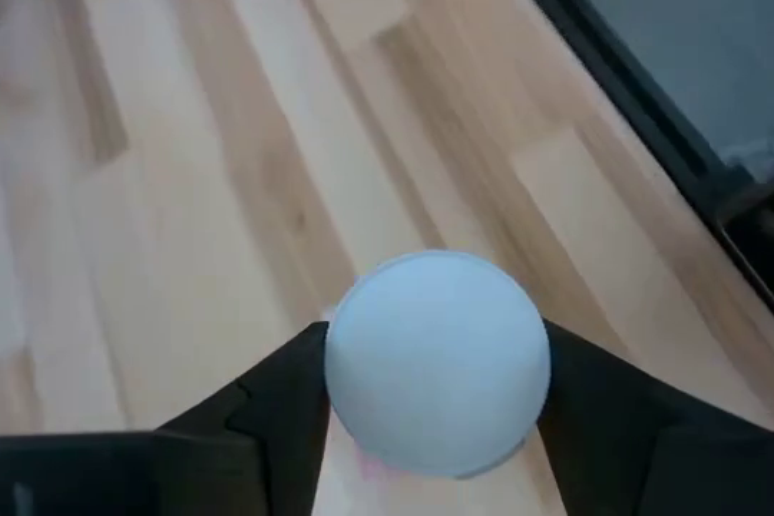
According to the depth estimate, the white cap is 8.7 centimetres from the camera.
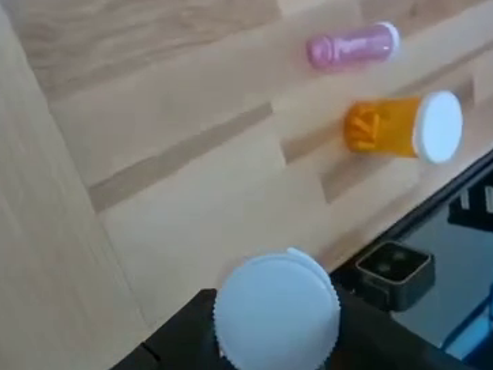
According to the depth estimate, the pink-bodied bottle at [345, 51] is 29.6 centimetres from the camera.
